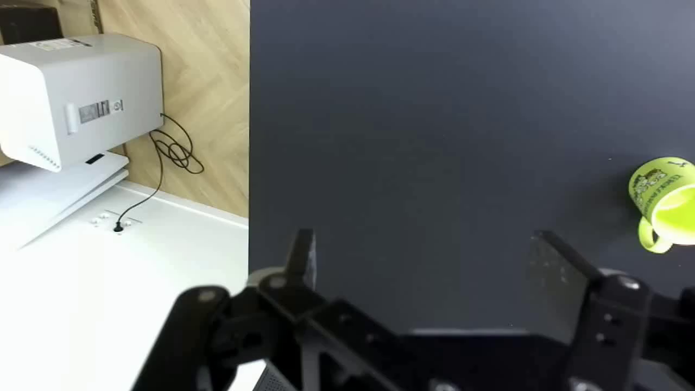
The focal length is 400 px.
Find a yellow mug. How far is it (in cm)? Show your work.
Pixel: (659, 198)
Edge pixels: (661, 157), (661, 253)
Apparent size = 253 − 157 = 96 px
Actual size ≈ 13.5 cm
Distance from the camera = focal length × actual size / apparent size = 400 × 13.5 / 96 = 56.2 cm
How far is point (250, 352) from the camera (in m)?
0.116
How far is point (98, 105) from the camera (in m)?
1.419
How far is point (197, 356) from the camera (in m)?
0.086
